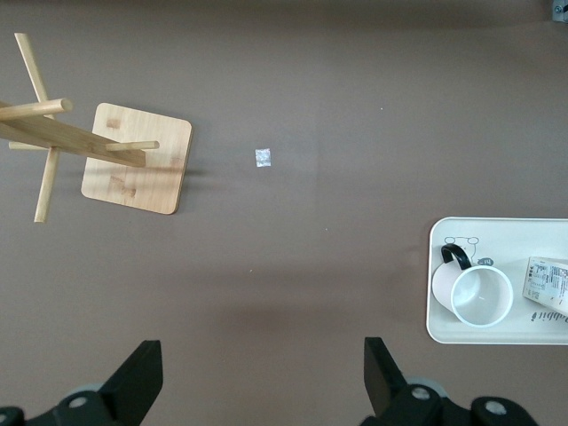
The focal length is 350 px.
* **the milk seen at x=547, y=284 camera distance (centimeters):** 56.3
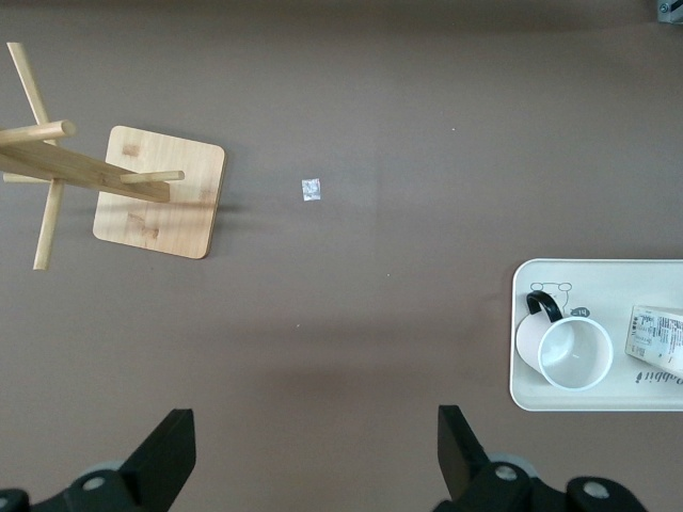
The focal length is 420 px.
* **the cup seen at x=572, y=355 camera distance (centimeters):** 58.3
